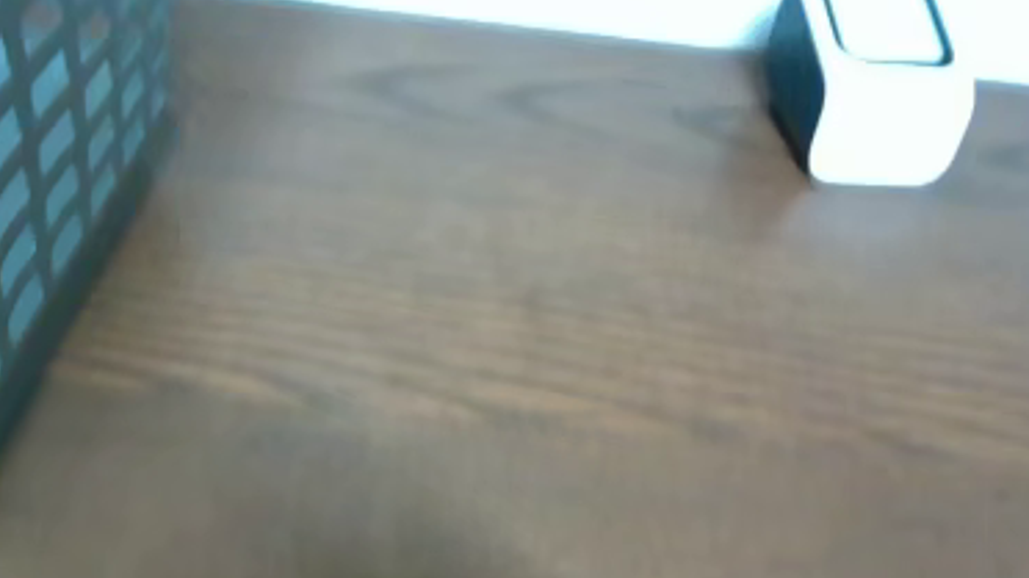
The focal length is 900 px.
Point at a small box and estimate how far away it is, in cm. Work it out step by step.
Position in the image: (867, 78)
Opposite edges: (767, 70), (963, 70)
Size in the image = 963 - 767 = 196 px
Real size ≈ 10.9 cm
Depth = focal length * real size / size in the image = 900 * 10.9 / 196 = 50.1 cm
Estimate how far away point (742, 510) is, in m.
0.351
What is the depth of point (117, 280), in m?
0.404
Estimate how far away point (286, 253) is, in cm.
42.7
